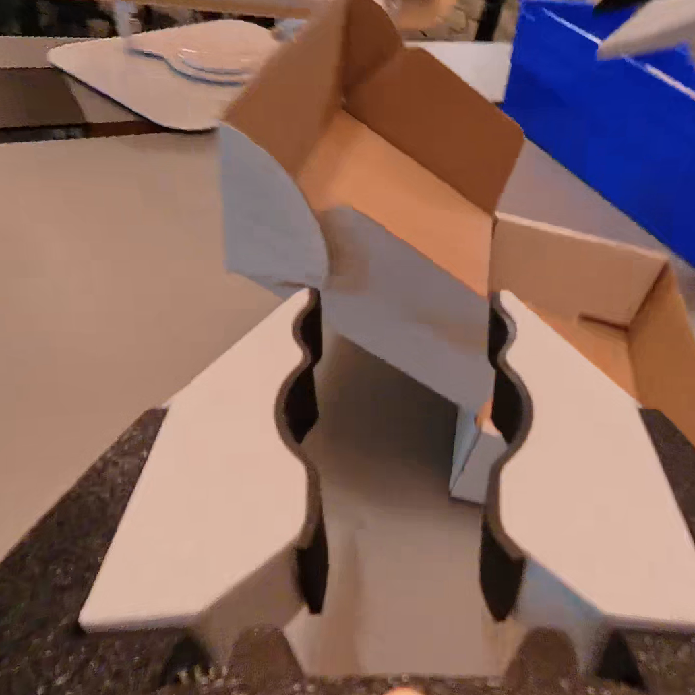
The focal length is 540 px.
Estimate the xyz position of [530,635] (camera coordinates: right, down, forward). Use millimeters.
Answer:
(21, 32, 58)

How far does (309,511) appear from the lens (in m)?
0.076

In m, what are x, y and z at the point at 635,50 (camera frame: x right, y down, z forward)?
(0.127, -0.130, 0.224)

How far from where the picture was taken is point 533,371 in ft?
0.328

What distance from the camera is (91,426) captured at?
24.3cm

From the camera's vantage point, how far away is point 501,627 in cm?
20.0

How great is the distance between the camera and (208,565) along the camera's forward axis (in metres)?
0.070

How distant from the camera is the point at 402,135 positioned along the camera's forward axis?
279mm

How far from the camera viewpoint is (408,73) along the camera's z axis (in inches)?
10.34

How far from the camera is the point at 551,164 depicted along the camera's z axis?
481mm

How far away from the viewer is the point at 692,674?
0.175 ft
